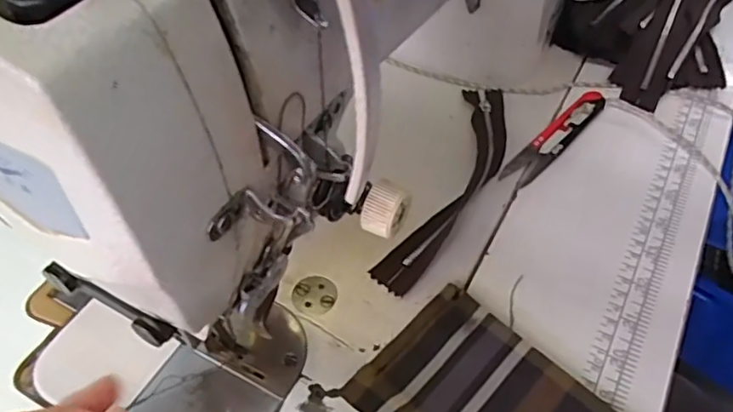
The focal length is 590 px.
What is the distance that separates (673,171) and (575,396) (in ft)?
0.601

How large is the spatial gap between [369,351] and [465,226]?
0.098 m

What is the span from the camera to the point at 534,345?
12.21 inches

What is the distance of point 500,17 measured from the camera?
399 millimetres

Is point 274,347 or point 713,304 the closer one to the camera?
point 274,347

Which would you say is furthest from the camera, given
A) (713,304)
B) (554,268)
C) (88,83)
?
(713,304)

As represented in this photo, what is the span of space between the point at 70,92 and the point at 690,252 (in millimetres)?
345

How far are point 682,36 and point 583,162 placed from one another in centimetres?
15.9

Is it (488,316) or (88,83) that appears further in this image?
(488,316)

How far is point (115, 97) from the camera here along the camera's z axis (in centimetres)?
12.8

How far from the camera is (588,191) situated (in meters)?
0.386

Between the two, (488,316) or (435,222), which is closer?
(488,316)

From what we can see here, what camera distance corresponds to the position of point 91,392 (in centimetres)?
26.1

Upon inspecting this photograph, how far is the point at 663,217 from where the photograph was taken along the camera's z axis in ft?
1.201

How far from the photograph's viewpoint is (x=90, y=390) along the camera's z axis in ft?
0.856

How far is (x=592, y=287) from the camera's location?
1.099ft

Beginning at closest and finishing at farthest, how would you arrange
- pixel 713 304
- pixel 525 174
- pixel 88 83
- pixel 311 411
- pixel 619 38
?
1. pixel 88 83
2. pixel 311 411
3. pixel 525 174
4. pixel 619 38
5. pixel 713 304

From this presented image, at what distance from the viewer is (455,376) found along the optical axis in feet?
0.988

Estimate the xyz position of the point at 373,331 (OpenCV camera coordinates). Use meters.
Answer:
(0.004, 0.068, 0.321)

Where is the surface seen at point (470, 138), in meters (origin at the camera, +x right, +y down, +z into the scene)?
(0.069, -0.045, 0.391)

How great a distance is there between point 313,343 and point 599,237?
0.605 ft

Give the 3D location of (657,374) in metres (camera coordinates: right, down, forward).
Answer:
(0.148, 0.086, 0.302)

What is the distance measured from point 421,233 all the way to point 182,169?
224 millimetres
